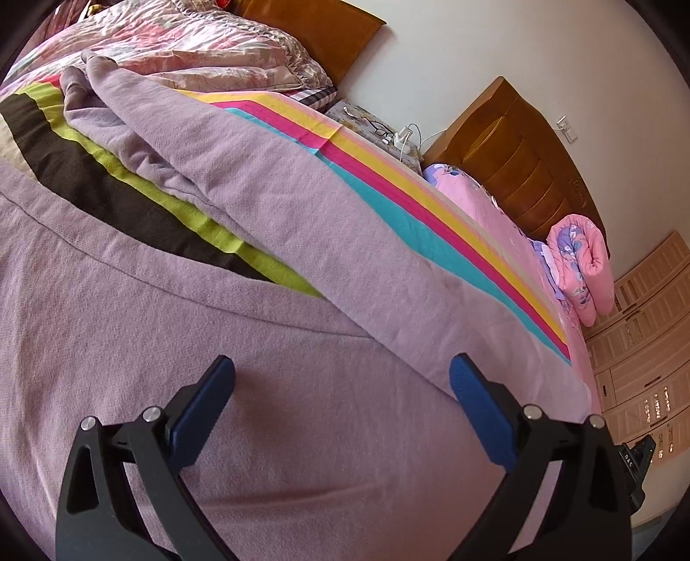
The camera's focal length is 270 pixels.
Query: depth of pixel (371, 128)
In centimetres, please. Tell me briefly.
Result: Roughly 106.5 centimeters.
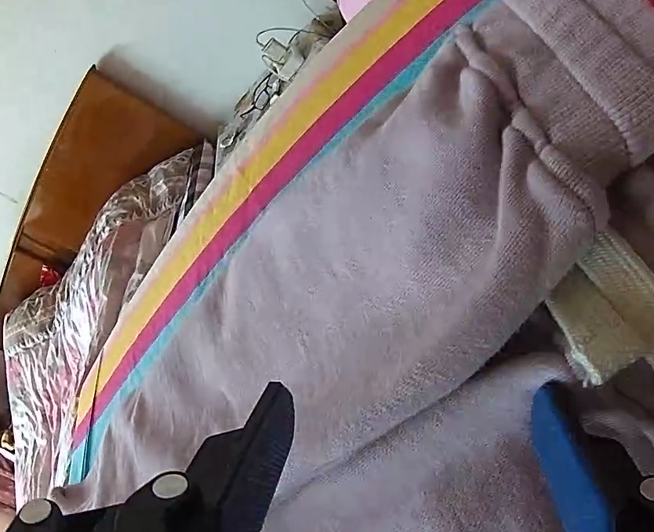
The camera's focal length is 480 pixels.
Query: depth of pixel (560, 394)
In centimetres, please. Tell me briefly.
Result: Roughly 9.3 centimeters.
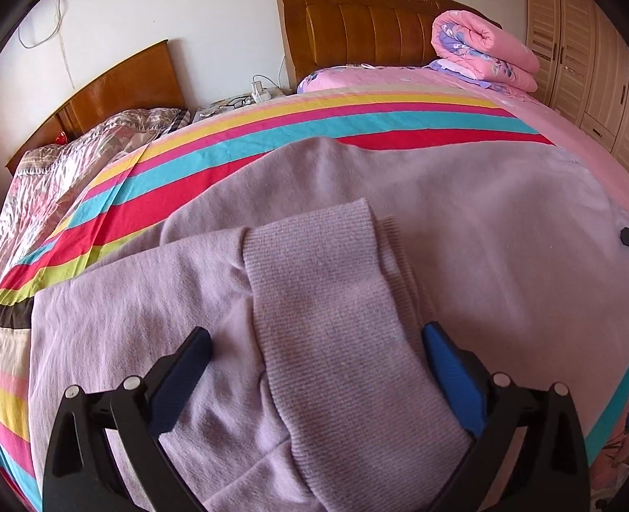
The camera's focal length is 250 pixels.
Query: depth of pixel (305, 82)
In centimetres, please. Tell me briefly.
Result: Roughly 102.9 centimeters.
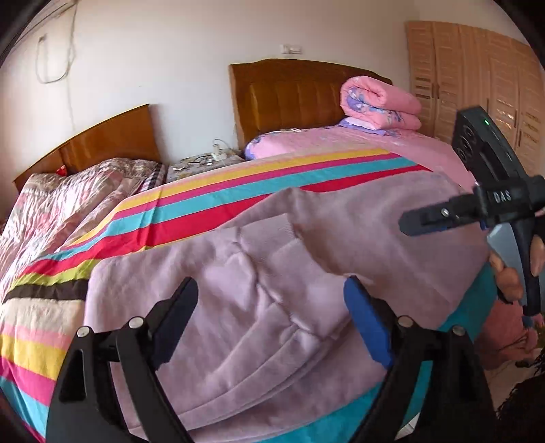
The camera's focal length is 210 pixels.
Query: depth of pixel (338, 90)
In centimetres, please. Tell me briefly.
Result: Roughly 148.3 centimeters.
